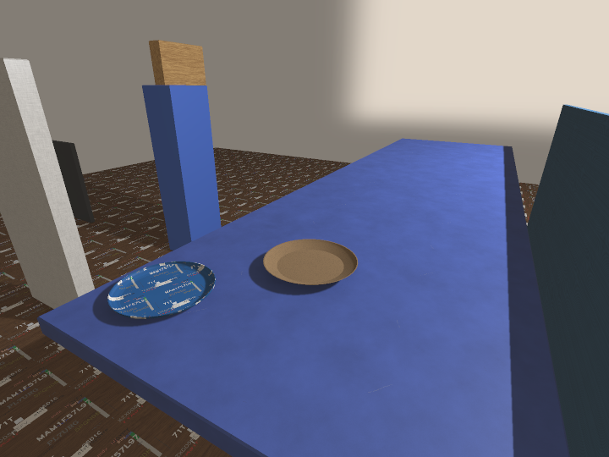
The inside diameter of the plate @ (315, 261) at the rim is 15.7 cm.
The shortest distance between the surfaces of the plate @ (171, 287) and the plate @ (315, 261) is 7.8 cm.
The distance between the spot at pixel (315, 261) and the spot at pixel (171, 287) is 23.6 cm.
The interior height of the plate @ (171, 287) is 0.9 cm.
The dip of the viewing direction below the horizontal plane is 23°.
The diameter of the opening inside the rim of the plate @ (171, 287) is 14.5 cm.
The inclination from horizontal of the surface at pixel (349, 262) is 26°.
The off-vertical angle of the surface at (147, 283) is 90°.
